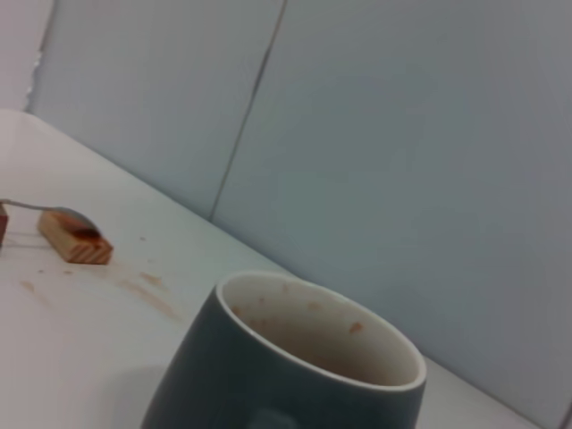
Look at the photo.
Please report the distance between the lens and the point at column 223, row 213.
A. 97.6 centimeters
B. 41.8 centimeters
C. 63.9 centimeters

C

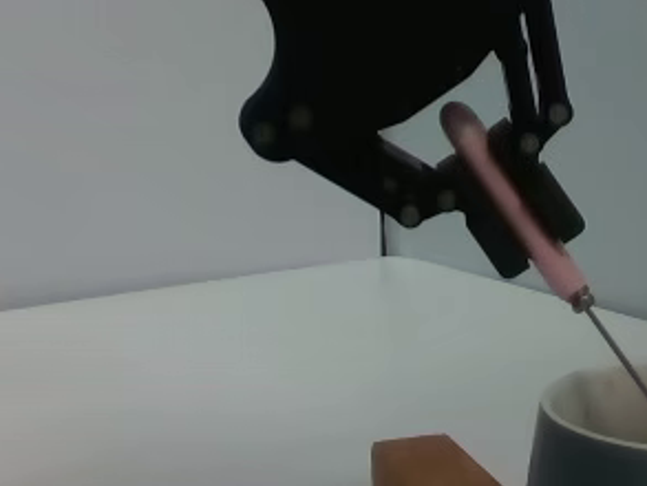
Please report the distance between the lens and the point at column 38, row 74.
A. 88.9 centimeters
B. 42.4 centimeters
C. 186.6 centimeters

A

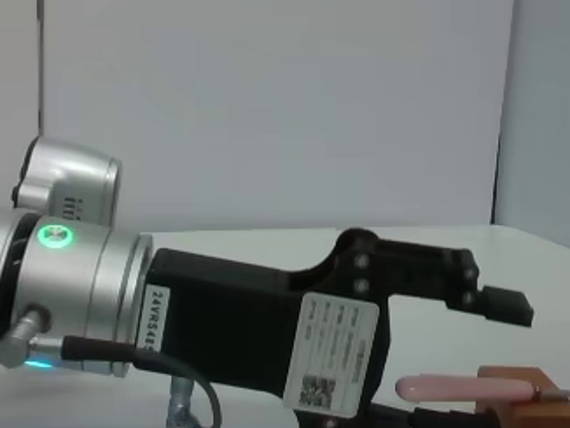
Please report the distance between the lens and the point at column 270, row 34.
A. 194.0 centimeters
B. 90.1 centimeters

B

